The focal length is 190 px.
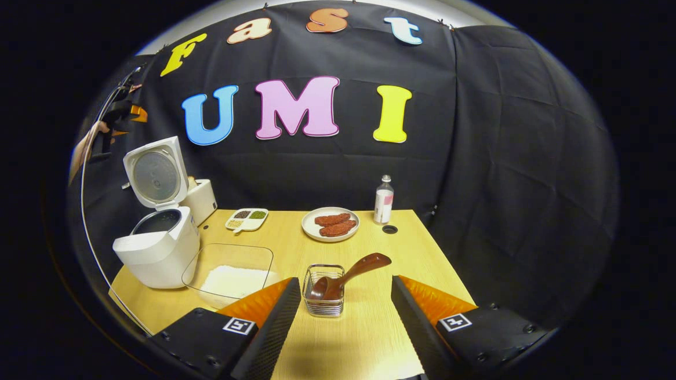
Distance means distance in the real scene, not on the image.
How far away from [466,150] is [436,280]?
701 millimetres

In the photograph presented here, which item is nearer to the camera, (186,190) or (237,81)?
(186,190)

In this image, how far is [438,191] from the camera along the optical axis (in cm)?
90.3

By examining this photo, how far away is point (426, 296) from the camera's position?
0.299ft

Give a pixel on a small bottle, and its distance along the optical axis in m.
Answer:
(384, 200), 0.600 m

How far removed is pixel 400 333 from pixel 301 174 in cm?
73.6

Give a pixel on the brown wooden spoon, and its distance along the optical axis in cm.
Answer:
(351, 272), 25.5 cm

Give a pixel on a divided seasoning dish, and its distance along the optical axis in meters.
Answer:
(247, 219), 0.654 meters

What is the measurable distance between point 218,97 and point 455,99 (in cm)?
114.5

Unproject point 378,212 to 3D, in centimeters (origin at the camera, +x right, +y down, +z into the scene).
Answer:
(14.1, 8.7, 62.4)

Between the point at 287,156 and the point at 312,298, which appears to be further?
the point at 287,156

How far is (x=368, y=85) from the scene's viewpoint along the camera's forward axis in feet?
2.197

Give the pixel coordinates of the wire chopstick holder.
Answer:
(324, 295)

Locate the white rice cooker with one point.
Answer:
[157, 249]

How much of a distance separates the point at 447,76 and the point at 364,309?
1.124m

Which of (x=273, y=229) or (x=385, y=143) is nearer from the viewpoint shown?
(x=273, y=229)

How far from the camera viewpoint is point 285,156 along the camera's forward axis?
76.0 centimetres

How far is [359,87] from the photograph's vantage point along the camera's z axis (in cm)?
67.2

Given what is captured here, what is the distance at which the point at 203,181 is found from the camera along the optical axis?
68.0 cm

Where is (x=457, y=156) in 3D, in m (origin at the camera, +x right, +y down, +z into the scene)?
(0.590, -0.200, 0.775)

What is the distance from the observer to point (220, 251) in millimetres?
454

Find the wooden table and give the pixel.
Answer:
(342, 350)

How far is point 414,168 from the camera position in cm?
83.7
